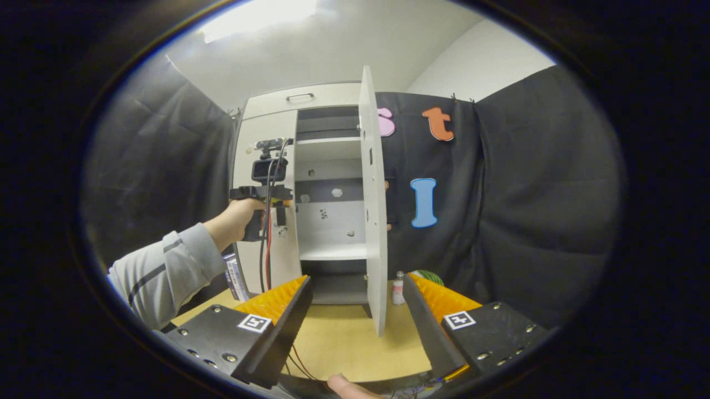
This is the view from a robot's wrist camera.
(1) Depth reading at the point at (409, 184)? In inches, please. Digits only.
Solution: 36.8
(2) How far away from the viewer does the point at (388, 100) sit? In inches, please. Digits only.
Solution: 36.8
(3) So how far away from us is the point at (366, 114) in this picture? In inches, please. Digits only.
Solution: 15.7
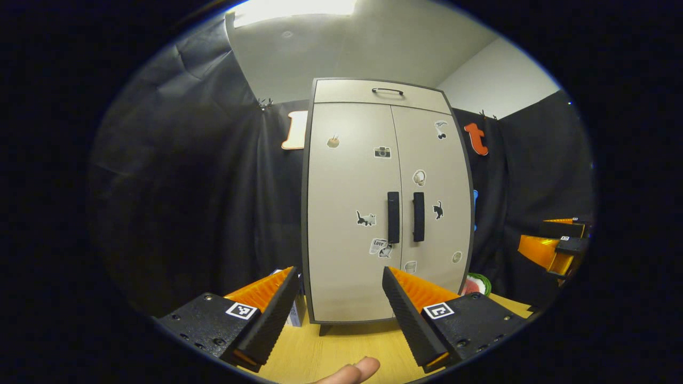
(4) Depth reading at the point at (229, 188)? In inches, please. Digits only.
Solution: 25.5
(5) How far away from the viewer does the point at (227, 224) sit? In inches, please. Digits only.
Solution: 24.4
(6) So how far away from us is the point at (235, 269) in this picture? In inches, please. Digits only.
Solution: 24.1
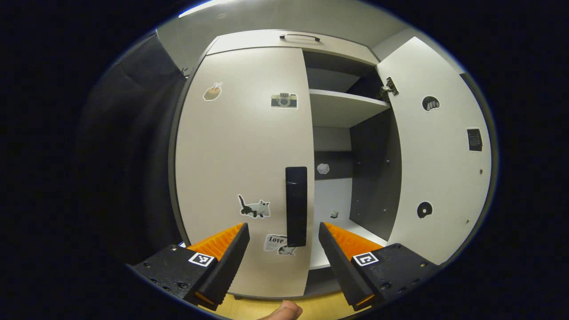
(7) Depth reading at the point at (260, 176)? In inches, please. Digits only.
Solution: 8.4
(8) How far away from the viewer does the point at (260, 140) sit? In inches, please. Digits only.
Solution: 8.5
(9) So how far away from us is the point at (179, 185) in this picture? In inches, please. Digits only.
Solution: 7.8
